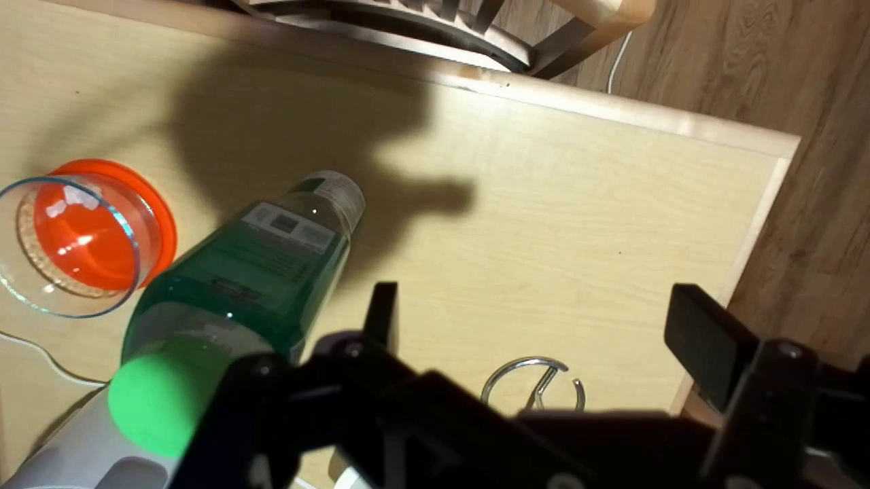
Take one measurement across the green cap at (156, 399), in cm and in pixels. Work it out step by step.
Actual span ≈ 5.2 cm
Endpoints: (134, 442), (189, 336)
Span in pixels = √((189 - 134)² + (442 - 336)²) = 119 px
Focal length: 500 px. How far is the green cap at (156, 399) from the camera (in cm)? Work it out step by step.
Depth = focal length × actual span / span in pixels = 500 × 5.2 / 119 = 21.8 cm
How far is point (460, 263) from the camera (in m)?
0.594
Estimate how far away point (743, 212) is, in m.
0.579
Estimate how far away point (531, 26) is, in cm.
126.9
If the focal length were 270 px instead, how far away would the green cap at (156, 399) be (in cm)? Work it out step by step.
Depth = focal length × actual span / span in pixels = 270 × 5.2 / 119 = 11.8 cm
